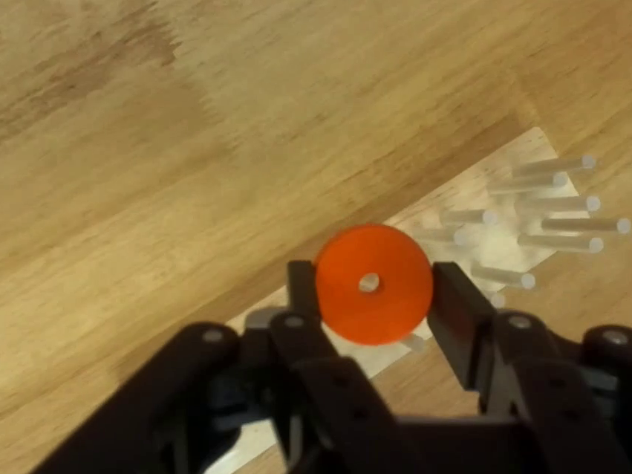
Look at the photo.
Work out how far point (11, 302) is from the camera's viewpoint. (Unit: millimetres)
208mm
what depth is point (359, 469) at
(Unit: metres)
0.075m
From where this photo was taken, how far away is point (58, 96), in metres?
0.212m
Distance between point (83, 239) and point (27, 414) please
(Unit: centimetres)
7.3cm
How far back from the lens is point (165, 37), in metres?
0.223m
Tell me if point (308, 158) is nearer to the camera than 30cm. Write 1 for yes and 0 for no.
1
